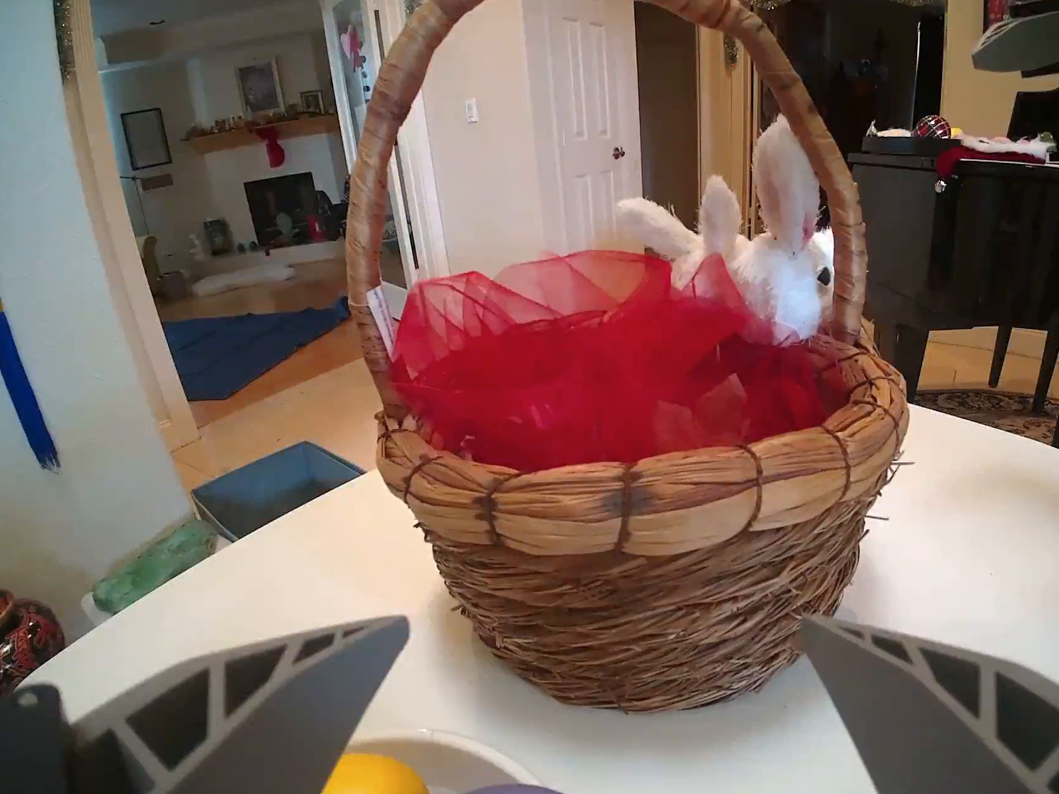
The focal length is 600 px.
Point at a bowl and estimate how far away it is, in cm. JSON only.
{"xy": [456, 765], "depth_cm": 19.0}
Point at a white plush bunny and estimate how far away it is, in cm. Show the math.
Position in the image: (781, 272)
Edges: (708, 180), (786, 328)
Span in the image = sqrt((786 - 708)^2 + (328 - 180)^2) = 167 px
Real span: about 8.3 cm
Distance = focal length * real span / span in the image = 600 * 8.3 / 167 = 29.8 cm
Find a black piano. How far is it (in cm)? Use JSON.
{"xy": [959, 259], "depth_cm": 109.0}
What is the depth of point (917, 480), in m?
0.406
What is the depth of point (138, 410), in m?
1.187
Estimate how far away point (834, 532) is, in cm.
22.5
